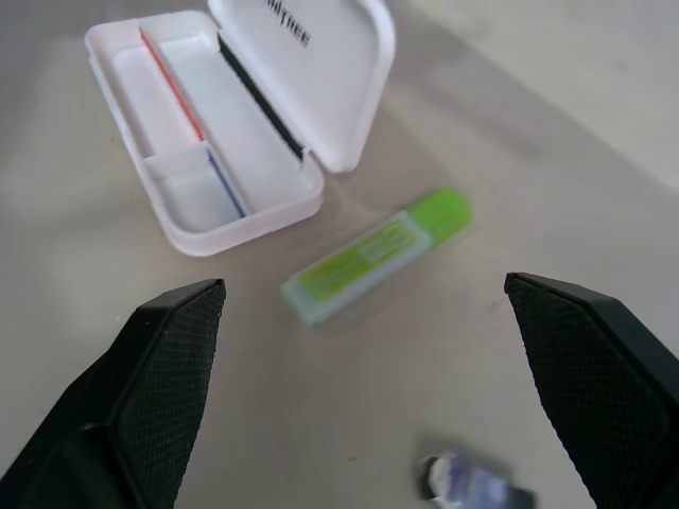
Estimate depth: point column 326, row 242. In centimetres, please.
Depth: 22.8 cm.
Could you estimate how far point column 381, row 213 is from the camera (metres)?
The camera is 0.243 m from point column 381, row 213.
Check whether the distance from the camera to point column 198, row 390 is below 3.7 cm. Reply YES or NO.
NO
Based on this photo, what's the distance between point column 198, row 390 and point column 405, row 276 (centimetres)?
Around 15.4 cm.
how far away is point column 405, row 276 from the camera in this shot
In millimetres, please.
222 mm.
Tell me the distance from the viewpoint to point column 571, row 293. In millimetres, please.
It's about 79 mm away.
